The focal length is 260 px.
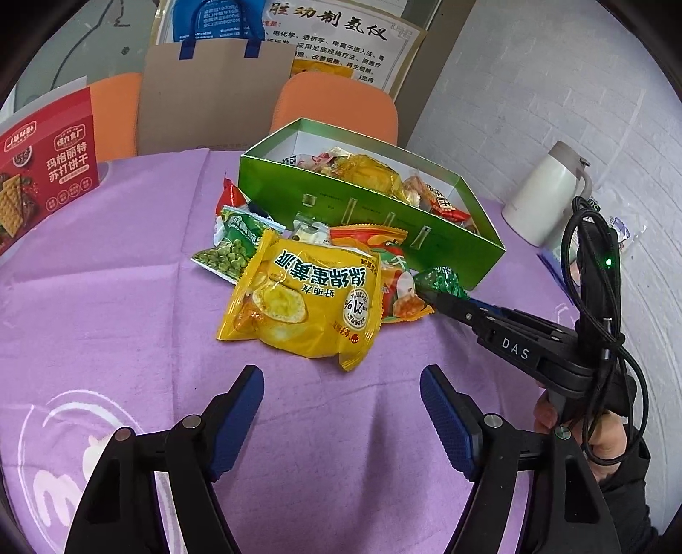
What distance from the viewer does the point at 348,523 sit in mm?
112

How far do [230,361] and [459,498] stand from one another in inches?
7.38

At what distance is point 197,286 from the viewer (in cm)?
18.0

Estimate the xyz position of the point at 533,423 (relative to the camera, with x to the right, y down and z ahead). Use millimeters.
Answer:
(190, 124, 191)

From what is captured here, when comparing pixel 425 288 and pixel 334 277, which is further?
pixel 425 288

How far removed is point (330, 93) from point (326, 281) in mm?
632

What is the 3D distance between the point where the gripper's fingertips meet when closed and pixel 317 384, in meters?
0.044

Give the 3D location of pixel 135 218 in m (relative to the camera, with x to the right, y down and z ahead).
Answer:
(-0.216, -0.084, 0.201)

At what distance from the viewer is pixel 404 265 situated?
0.215 metres

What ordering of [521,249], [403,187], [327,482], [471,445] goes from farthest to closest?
[521,249] → [403,187] → [327,482] → [471,445]

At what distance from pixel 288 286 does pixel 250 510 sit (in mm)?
134

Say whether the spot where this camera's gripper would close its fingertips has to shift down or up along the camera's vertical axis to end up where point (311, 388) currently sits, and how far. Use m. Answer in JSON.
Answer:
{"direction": "down", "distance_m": 0.022}

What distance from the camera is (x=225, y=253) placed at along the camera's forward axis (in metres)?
0.174

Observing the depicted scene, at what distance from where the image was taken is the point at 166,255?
0.188m

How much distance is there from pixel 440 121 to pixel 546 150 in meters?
0.474

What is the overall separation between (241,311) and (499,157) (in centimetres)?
82.4

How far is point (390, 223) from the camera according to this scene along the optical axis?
233mm

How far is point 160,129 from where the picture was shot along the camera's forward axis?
0.468 meters

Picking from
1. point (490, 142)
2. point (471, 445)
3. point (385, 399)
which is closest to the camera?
point (471, 445)

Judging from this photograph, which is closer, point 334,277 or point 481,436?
point 481,436

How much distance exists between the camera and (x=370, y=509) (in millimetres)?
120

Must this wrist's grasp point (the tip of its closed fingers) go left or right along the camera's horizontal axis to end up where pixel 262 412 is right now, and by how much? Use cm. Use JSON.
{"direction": "left", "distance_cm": 4.8}

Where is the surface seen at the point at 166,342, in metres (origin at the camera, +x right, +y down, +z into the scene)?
(-0.119, 0.029, 0.146)

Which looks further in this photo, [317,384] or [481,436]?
[317,384]

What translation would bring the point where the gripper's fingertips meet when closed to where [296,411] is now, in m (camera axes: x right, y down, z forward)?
(-0.028, 0.034, 0.019)

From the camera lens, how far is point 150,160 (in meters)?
0.276

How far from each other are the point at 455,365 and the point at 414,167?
12.42 inches
